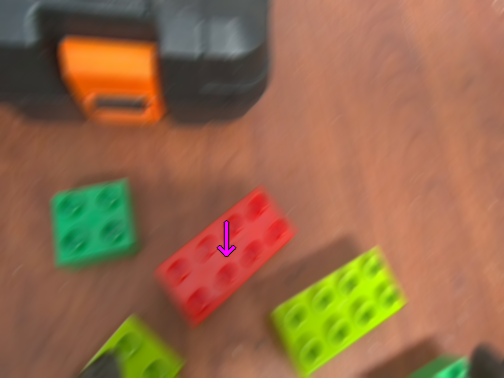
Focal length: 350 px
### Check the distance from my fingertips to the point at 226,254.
About 8.9 centimeters.

